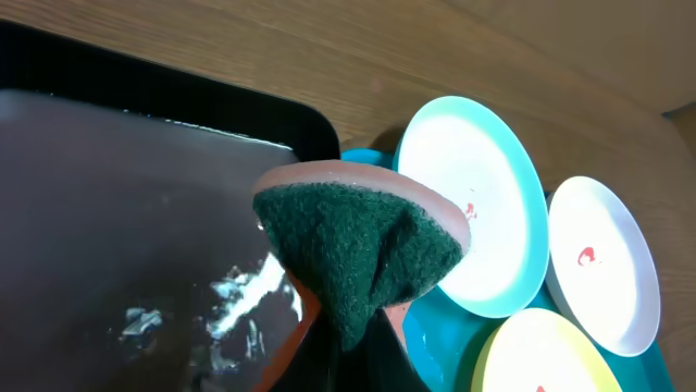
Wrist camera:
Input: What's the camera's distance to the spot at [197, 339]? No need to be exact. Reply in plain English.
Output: 18cm.
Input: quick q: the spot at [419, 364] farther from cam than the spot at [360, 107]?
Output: No
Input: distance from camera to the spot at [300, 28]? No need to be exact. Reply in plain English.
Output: Around 31cm.
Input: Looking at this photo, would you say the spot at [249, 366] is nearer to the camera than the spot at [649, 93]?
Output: Yes
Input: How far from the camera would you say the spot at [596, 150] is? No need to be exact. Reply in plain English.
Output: 55cm, roughly.
